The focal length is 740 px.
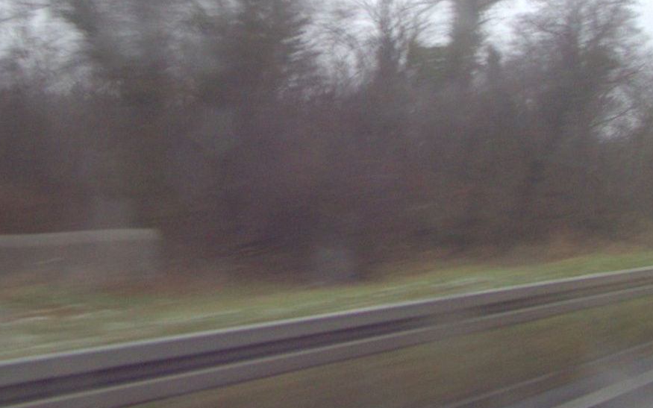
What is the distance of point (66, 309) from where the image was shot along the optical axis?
13238 mm

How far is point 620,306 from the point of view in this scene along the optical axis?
914 centimetres

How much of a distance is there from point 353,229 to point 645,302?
10.8 metres

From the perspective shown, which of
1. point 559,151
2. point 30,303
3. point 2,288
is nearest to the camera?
point 30,303

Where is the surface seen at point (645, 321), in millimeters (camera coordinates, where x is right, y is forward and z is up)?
(3457, 8611, -1240)

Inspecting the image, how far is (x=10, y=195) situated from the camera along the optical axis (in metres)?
17.7

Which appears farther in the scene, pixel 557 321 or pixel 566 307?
pixel 557 321

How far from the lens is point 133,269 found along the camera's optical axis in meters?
17.3

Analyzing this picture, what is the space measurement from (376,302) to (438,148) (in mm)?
17471

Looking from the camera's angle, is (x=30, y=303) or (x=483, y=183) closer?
(x=30, y=303)

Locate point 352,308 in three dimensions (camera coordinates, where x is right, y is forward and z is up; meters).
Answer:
(0.24, 7.52, -1.01)

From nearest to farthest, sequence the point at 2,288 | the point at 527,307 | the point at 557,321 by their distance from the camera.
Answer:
the point at 527,307, the point at 557,321, the point at 2,288

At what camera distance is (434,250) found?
1089 inches

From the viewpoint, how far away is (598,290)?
7632mm

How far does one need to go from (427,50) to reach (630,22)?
39.3 feet

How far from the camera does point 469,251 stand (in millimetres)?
26668

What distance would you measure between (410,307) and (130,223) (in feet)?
35.7

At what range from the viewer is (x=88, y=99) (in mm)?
21964

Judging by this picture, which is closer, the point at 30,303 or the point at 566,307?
the point at 566,307

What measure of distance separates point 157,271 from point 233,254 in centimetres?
631

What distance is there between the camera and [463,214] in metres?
28.3

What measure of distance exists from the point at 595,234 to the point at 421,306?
26.2 m

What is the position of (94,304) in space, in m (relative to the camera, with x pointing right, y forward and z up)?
(-4.61, 14.26, -1.92)
